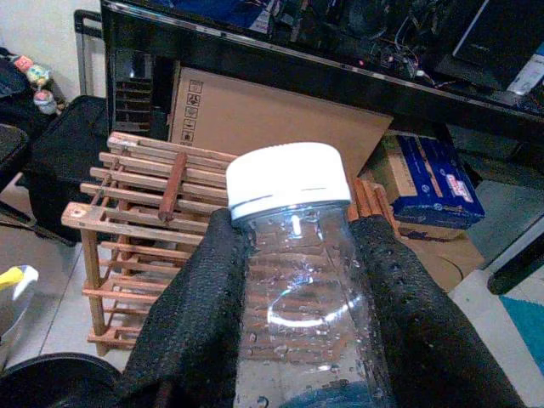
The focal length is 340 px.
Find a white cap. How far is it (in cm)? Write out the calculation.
Pixel: (280, 176)
Endpoints: (227, 187), (343, 169)
Span in pixels = √((343 - 227)² + (187 - 169)²) = 117 px
Actual span ≈ 2.9 cm
Depth = focal length × actual span / span in pixels = 340 × 2.9 / 117 = 8.4 cm
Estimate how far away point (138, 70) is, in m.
0.633
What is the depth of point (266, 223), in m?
0.079
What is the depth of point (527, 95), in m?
0.870
